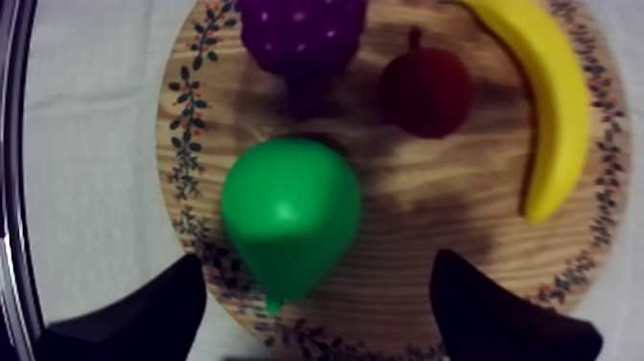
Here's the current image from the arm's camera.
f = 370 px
Operator: Am I right that the pear is wider than 10 centimetres?
Robot: no
Operator: depth of the pear
Tell me briefly.
Robot: The camera is 14.5 centimetres from the pear.
